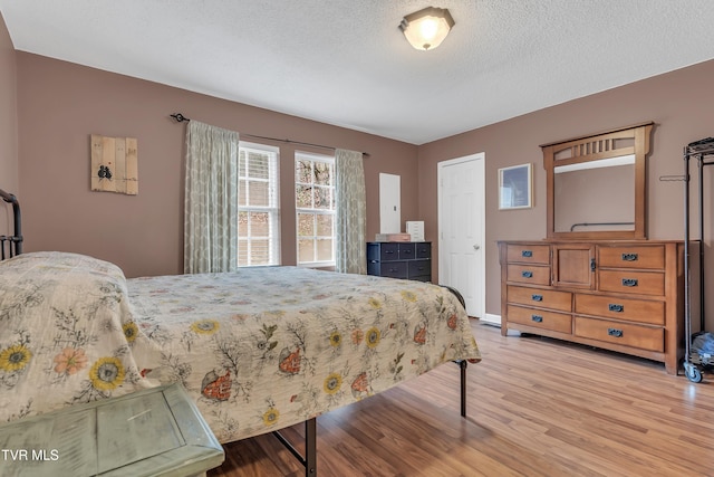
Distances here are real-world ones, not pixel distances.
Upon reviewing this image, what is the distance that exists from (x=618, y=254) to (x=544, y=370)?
3.82ft

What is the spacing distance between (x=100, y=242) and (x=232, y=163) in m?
1.30

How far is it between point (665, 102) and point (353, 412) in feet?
11.8

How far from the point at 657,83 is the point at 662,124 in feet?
1.19

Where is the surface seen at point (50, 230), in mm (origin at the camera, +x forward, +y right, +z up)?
(2605, -2344, 60)

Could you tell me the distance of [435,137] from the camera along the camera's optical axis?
15.9 ft

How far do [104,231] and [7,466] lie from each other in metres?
2.70

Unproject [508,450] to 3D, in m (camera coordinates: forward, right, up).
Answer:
(1.65, 0.73, -1.03)

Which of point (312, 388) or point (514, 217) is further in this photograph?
point (514, 217)

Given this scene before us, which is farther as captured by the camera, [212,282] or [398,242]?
[398,242]

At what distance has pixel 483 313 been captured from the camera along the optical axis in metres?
4.32

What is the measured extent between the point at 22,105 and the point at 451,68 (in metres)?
3.28

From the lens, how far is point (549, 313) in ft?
10.7

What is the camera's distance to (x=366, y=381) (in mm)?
1544

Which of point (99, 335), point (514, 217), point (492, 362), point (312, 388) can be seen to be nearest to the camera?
point (99, 335)

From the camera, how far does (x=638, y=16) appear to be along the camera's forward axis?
2139mm

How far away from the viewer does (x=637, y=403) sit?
2096 mm

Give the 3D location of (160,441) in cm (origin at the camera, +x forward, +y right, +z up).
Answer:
(66, -38, -39)

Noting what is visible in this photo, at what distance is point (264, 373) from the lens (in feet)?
4.08

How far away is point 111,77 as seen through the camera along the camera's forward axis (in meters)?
2.83

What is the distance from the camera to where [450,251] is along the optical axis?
4777mm

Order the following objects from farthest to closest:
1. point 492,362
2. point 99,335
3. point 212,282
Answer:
1. point 492,362
2. point 212,282
3. point 99,335

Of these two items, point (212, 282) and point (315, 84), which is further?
point (315, 84)
